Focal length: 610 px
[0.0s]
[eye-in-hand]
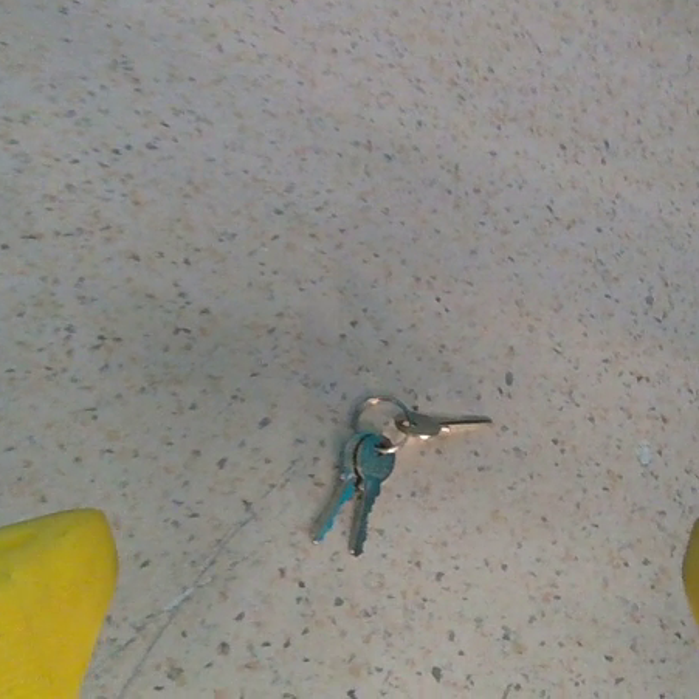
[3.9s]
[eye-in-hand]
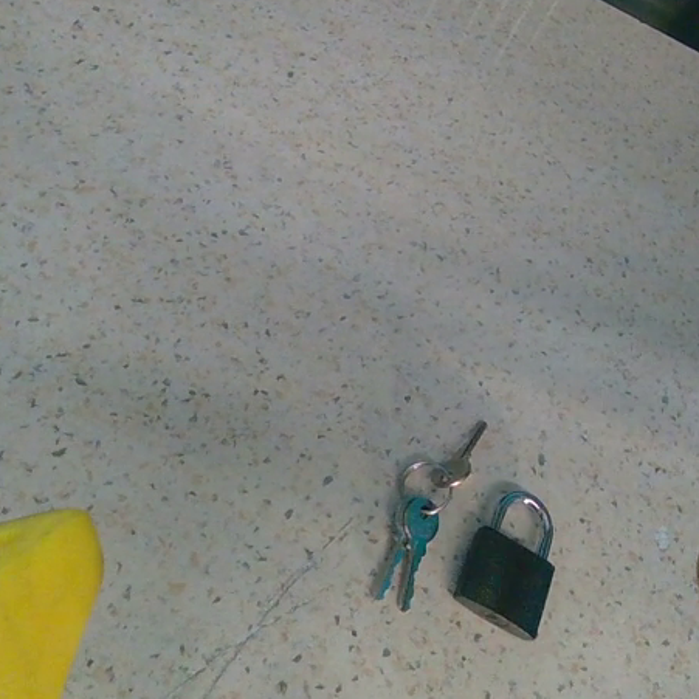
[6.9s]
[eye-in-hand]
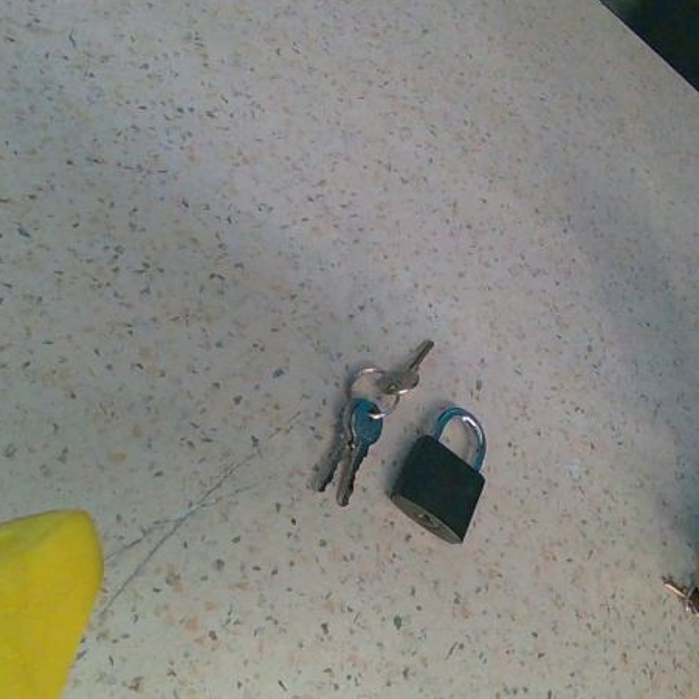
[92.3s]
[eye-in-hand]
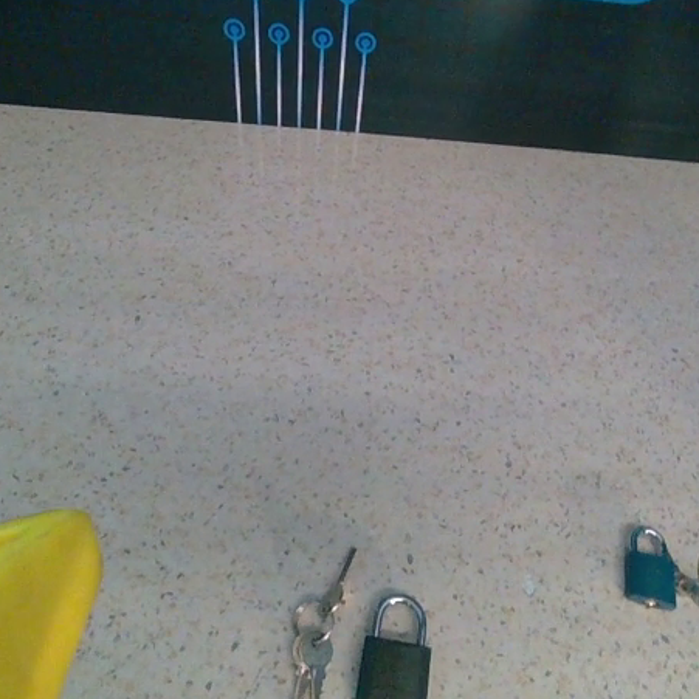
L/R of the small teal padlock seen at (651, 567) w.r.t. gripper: Right
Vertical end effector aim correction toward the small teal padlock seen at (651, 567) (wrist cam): Down
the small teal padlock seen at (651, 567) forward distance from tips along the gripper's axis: 6.3 inches
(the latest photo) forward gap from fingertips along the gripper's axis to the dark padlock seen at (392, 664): 4.2 inches
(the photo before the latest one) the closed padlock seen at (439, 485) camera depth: 8.9 inches
